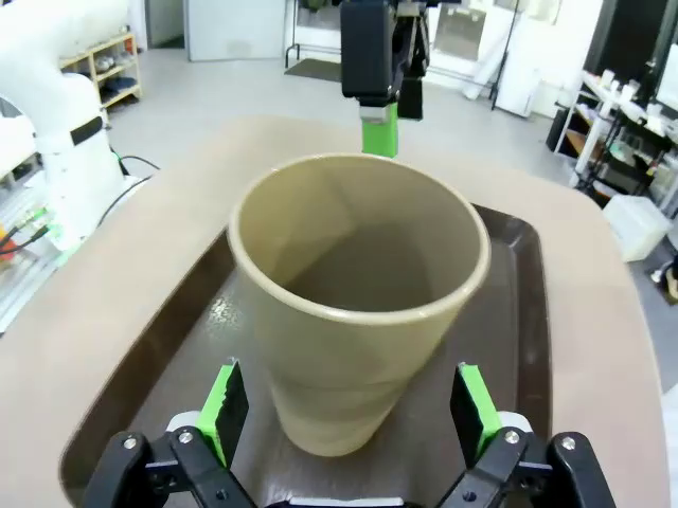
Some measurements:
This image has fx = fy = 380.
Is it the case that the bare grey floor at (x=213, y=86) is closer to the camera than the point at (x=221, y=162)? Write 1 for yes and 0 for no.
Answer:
0
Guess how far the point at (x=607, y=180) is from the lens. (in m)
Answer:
2.11
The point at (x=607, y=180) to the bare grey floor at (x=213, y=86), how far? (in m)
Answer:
3.16
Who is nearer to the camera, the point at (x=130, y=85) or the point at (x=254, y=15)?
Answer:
point at (x=130, y=85)
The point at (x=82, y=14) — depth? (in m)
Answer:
0.33
